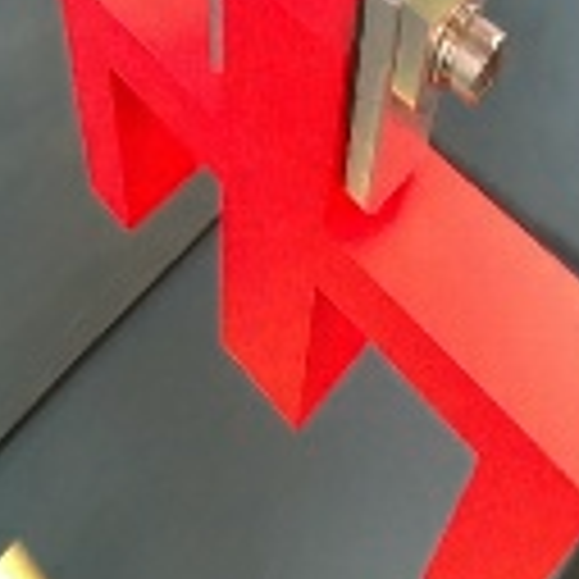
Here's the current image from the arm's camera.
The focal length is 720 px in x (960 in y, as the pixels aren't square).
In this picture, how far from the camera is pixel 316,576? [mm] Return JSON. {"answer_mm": 395}
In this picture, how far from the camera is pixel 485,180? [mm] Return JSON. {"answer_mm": 516}
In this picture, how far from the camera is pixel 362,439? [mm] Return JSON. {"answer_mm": 433}
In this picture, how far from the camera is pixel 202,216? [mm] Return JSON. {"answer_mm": 495}
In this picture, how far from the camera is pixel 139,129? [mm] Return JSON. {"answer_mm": 209}
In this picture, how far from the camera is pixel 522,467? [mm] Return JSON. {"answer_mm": 133}
